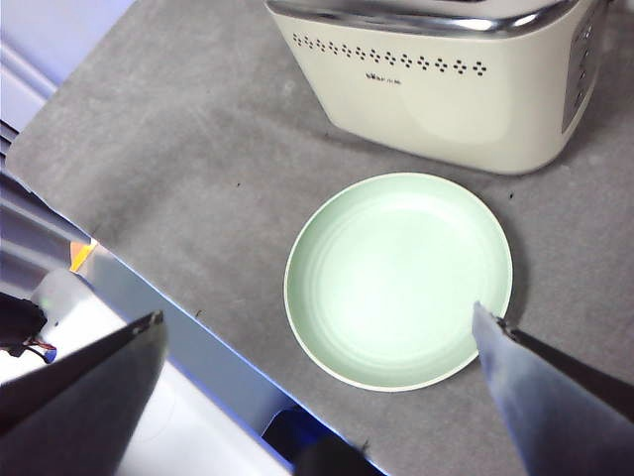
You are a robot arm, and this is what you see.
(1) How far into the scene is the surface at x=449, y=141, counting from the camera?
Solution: 38.7 cm
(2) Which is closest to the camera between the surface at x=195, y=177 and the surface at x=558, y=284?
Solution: the surface at x=558, y=284
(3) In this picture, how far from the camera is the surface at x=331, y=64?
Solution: 37.7 cm
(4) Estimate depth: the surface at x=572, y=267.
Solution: 35.9 cm
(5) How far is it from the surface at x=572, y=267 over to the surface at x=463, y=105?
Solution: 15.7 cm
